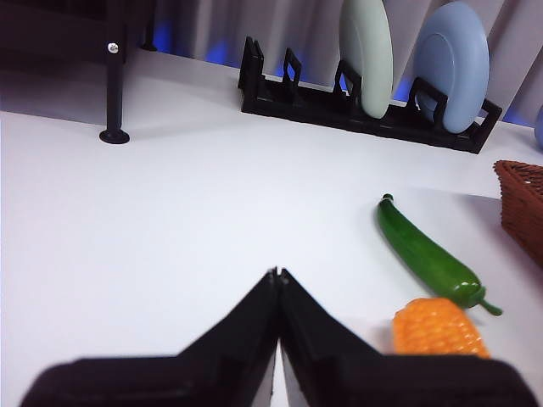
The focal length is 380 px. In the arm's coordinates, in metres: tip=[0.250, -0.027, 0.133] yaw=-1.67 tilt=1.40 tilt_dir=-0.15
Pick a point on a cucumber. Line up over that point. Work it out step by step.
Cucumber: pixel (424, 255)
Where the gripper would land: below the image
Error right in the image: about 0.144 m
Error up in the image: about 0.151 m
Image right, in the arm's axes = (cos(yaw), sin(yaw)) = (cos(-1.67), sin(-1.67)) = (-0.099, -0.995)
Image up, in the arm's axes = (-sin(yaw), cos(yaw)) = (0.995, -0.099)
Move = error right * image right + error up * image up = 0.144 * (-0.099, -0.995) + 0.151 * (0.995, -0.099) = (0.136, -0.158) m
New position = tip + move = (0.250, -0.027) + (0.136, -0.158) = (0.386, -0.185) m
Distance to move = sqrt(0.136^2 + (-0.158)^2) = 0.208 m
Lined up before moving (within 0.02 m)? 0.208 >= 0.02, so no
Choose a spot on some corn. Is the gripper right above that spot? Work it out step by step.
Corn: pixel (437, 326)
Where the gripper would land: below the image
Error right in the image: about 0.105 m
Error up in the image: about 0.050 m
Image right, in the arm's axes = (cos(yaw), sin(yaw)) = (cos(-1.67), sin(-1.67)) = (-0.099, -0.995)
Image up, in the arm's axes = (-sin(yaw), cos(yaw)) = (0.995, -0.099)
Move = error right * image right + error up * image up = 0.105 * (-0.099, -0.995) + 0.050 * (0.995, -0.099) = (0.039, -0.109) m
New position = tip + move = (0.250, -0.027) + (0.039, -0.109) = (0.289, -0.136) m
Distance to move = sqrt(0.039^2 + (-0.109)^2) = 0.116 m
Lined up (within 0.02 m)? 0.116 >= 0.02, so no
